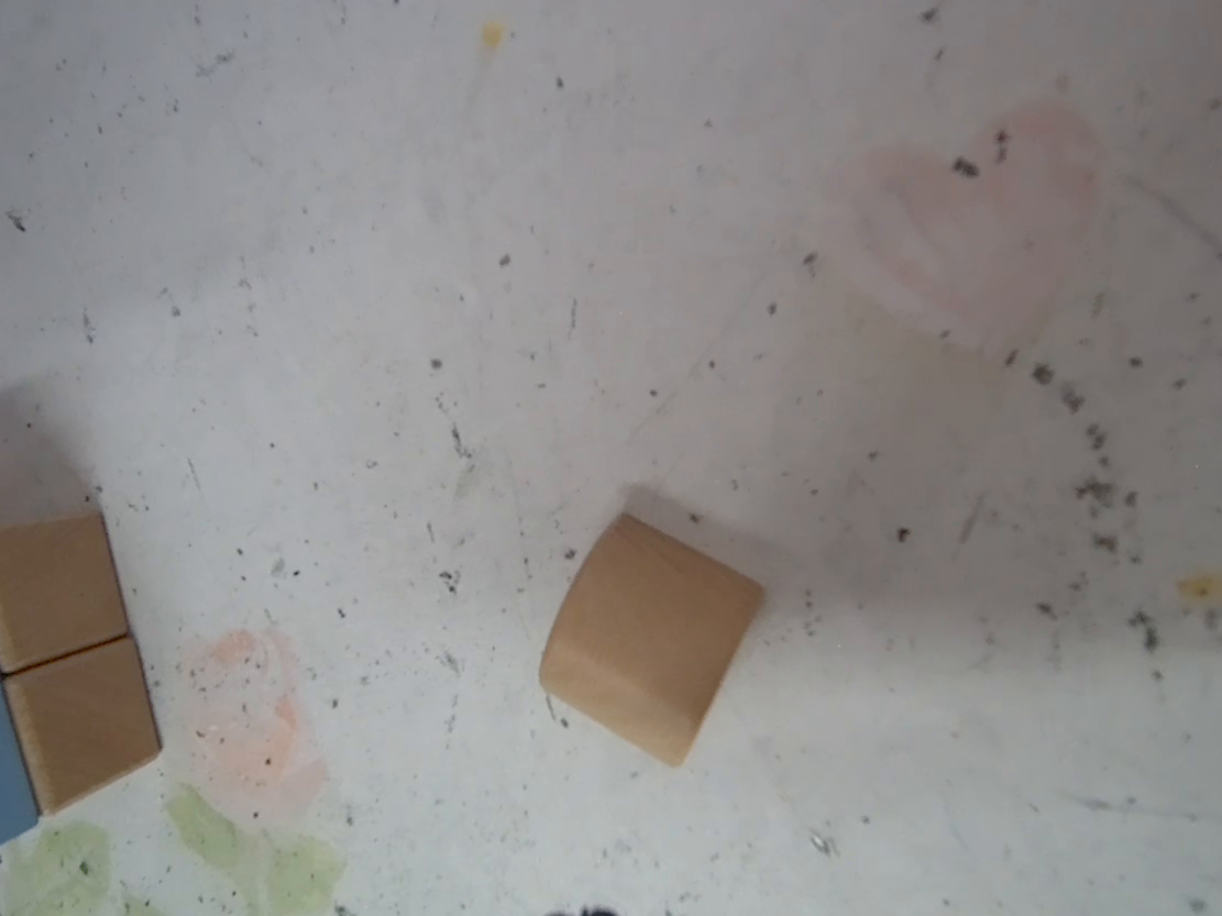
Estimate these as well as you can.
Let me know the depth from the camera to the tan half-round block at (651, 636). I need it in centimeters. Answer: 12.2
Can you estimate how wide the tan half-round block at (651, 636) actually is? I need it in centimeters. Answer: 2.9
